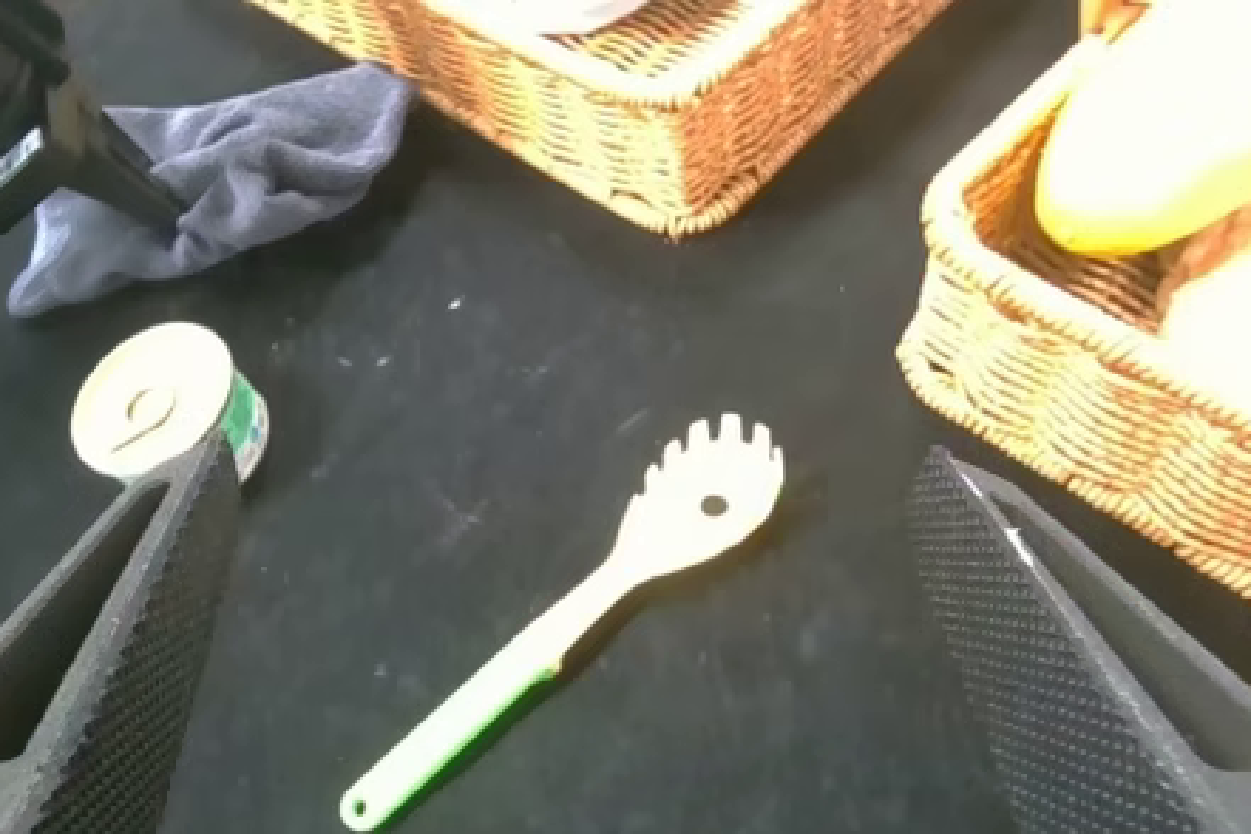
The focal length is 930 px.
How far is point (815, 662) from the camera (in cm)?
26.9
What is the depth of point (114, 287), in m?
0.42
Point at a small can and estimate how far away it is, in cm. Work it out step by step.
Position in the image: (165, 395)
Endpoints: (75, 402), (265, 402)
Size in pixels = 265 - 75 = 190 px
Physical size ~ 7.2 cm
Distance = focal length * physical size / size in pixels = 930 * 7.2 / 190 = 35.2 cm
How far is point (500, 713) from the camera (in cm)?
28.3
